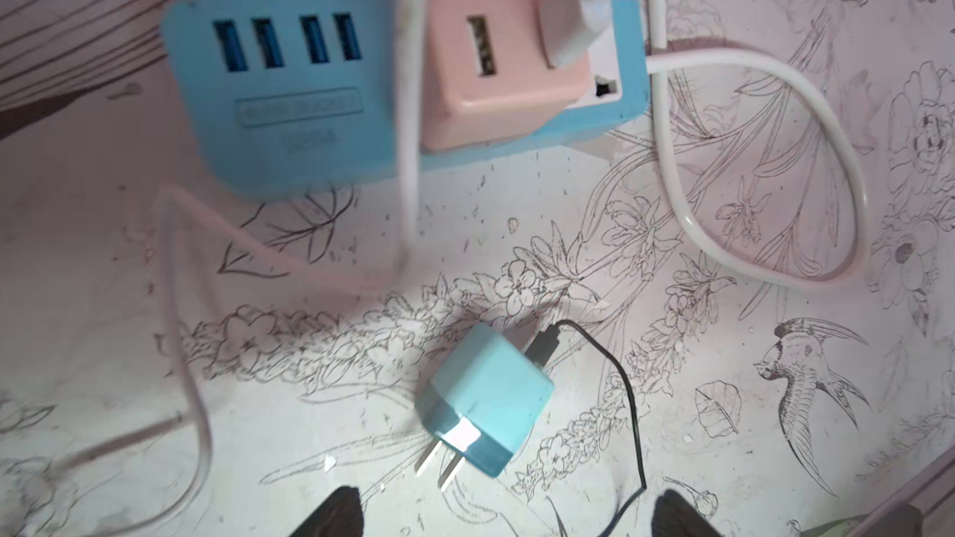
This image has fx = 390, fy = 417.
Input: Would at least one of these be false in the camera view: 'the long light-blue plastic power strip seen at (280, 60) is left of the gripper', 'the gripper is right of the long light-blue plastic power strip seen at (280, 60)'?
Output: No
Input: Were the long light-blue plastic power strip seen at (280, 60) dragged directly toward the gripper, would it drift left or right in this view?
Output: Right
